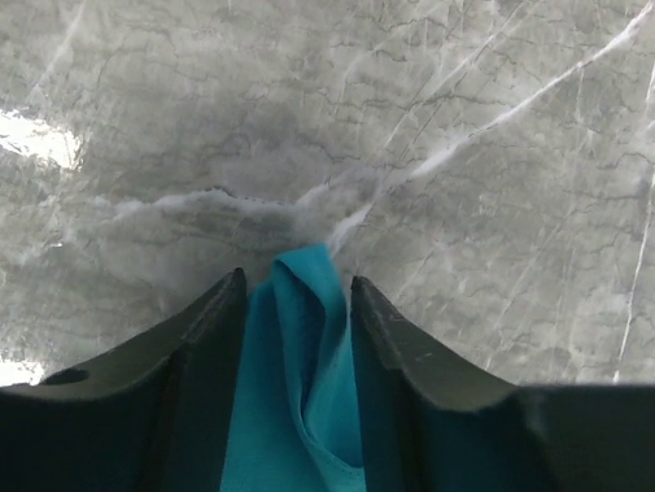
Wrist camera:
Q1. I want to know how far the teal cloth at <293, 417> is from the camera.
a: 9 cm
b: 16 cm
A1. b

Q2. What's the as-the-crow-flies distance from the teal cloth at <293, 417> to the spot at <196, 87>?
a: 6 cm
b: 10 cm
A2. b

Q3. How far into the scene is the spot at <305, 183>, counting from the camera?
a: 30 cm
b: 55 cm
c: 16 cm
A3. c

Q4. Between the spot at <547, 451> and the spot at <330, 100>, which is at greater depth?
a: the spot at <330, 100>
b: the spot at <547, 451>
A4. a

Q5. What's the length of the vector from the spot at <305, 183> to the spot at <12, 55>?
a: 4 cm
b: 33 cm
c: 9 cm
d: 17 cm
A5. c

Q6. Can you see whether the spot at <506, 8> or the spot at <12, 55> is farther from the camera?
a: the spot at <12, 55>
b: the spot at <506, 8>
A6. b

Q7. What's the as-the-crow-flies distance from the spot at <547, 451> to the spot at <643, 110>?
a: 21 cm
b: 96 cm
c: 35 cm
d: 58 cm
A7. a

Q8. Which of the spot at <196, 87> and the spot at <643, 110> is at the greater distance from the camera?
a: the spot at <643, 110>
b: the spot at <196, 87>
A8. a

